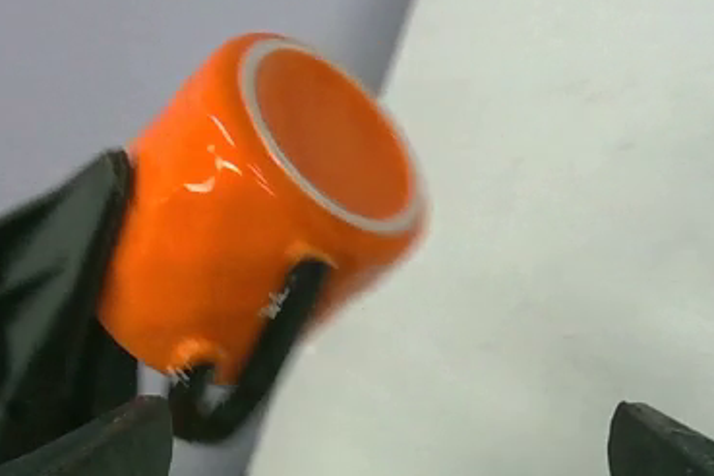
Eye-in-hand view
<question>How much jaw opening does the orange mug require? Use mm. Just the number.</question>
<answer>78</answer>
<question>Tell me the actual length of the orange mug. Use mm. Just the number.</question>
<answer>116</answer>
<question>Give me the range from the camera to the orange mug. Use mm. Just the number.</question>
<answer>206</answer>
